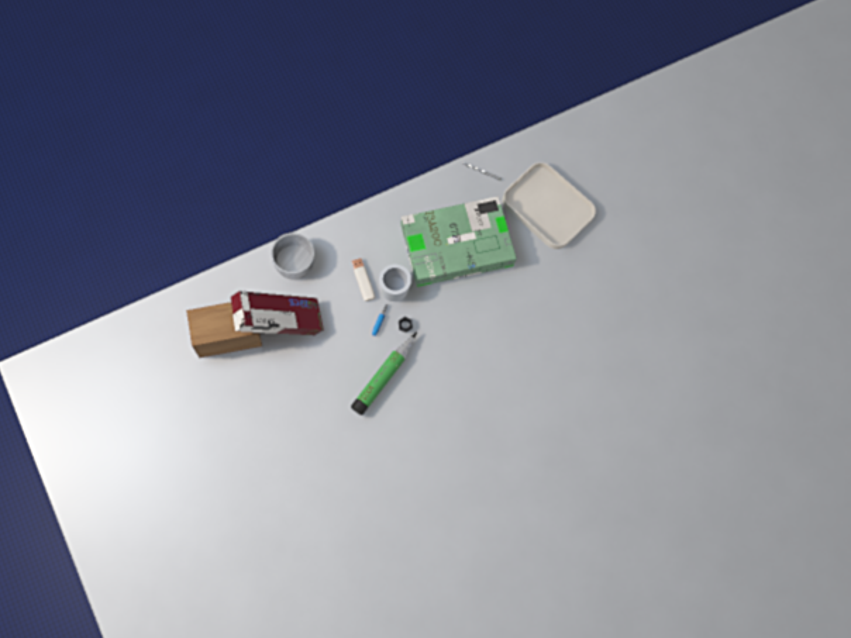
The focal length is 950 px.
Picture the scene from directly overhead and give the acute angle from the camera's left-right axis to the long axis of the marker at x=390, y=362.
Roughly 54 degrees.
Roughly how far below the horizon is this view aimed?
Roughly 72 degrees.
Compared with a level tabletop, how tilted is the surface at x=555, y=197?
Roughly 0 degrees.
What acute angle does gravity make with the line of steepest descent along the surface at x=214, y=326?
Roughly 90 degrees.
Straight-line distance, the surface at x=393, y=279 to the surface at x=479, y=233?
Roughly 0.116 m.
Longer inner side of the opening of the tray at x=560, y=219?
Roughly 0.096 m.
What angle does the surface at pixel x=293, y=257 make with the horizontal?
Roughly 0 degrees.
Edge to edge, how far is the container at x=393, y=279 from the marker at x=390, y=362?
Roughly 0.044 m.
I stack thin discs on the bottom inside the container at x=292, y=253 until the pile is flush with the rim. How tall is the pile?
Roughly 0.027 m.
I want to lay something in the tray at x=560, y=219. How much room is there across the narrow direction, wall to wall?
Roughly 0.072 m.
